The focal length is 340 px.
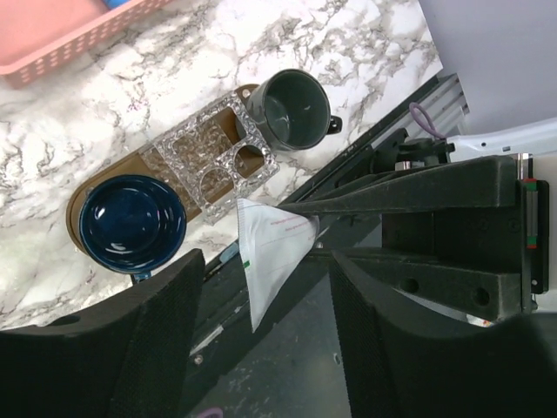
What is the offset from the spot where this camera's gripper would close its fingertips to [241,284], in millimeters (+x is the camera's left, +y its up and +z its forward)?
(49, -81, 330)

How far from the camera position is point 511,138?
433 mm

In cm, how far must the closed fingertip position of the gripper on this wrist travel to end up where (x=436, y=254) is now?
9.7

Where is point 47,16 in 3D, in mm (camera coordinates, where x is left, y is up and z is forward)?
(242, 203, 349)

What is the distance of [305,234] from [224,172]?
0.18m

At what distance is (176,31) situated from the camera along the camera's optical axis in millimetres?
421

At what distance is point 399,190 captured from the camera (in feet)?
0.56

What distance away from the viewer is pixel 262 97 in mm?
359

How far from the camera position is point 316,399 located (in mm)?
549

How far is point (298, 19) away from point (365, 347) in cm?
54.2

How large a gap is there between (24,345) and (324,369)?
1.881 feet

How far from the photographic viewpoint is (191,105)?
0.43 metres

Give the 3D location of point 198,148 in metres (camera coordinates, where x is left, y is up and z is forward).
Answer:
(0.100, 0.078, 0.411)

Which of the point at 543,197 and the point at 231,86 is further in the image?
the point at 231,86

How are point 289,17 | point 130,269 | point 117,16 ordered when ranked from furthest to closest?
point 289,17 > point 117,16 > point 130,269

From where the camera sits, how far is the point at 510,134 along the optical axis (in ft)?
1.44

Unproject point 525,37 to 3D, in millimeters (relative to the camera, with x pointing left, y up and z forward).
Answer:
(-432, 311, 598)

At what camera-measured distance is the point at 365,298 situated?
3.53 inches

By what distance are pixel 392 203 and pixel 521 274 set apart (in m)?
0.06

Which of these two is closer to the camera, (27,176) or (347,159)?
(27,176)

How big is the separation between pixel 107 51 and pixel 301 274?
38.7 cm

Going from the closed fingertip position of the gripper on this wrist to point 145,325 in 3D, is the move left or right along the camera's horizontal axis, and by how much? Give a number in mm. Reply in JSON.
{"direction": "left", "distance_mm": 27}

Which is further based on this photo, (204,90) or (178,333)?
(204,90)

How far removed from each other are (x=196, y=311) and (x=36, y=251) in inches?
12.34

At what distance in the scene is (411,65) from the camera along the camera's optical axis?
65.4cm

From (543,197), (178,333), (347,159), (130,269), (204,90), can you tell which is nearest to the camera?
(178,333)

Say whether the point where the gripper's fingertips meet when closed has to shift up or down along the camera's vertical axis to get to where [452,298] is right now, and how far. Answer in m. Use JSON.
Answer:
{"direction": "down", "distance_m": 0.020}
